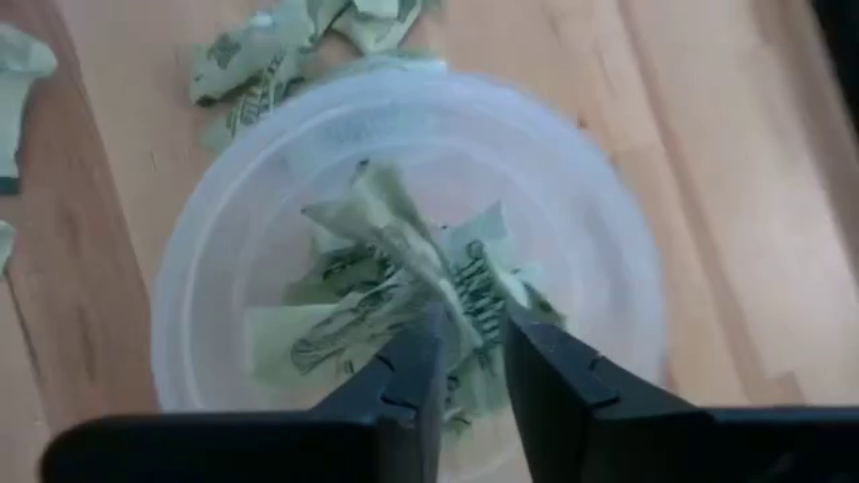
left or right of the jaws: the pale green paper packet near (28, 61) left
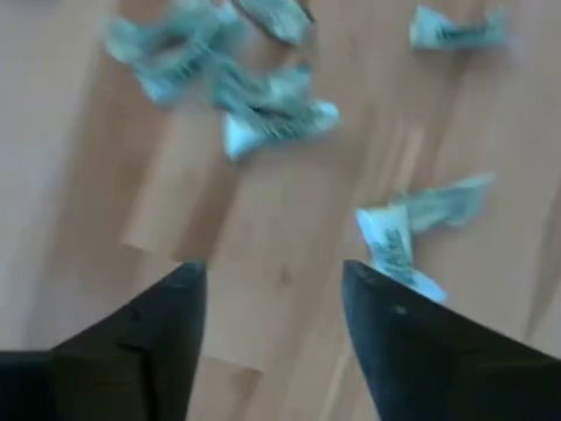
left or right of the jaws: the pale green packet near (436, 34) right
